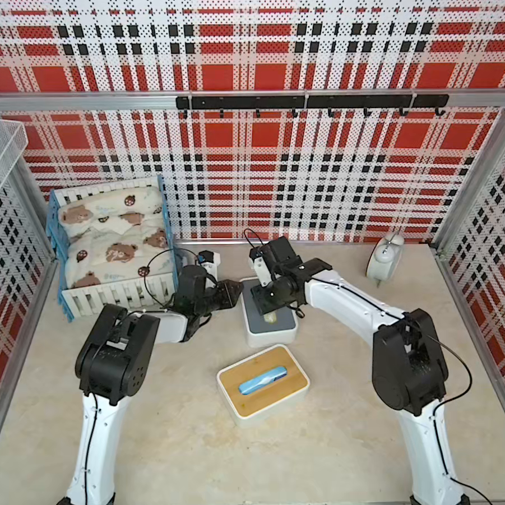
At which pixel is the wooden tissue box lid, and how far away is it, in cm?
(251, 384), 89.8 cm
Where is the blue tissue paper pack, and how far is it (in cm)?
(251, 385), 89.8 cm
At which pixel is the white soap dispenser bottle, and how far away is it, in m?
(385, 258), 1.052 m
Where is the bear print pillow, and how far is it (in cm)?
(120, 235), 114.5 cm
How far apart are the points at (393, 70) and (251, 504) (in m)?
0.944
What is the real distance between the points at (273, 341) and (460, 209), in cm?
65.1
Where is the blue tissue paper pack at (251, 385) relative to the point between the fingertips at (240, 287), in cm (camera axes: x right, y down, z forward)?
2.0, 21.3, -16.4
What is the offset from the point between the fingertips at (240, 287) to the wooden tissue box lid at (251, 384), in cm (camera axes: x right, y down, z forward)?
1.9, 21.2, -16.3
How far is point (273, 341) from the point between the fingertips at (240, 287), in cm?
16.4
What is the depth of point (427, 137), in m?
1.013
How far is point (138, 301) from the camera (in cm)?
107.1
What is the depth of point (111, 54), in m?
0.856
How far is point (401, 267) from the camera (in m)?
1.143
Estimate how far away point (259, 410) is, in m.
0.844
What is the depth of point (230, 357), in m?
0.993
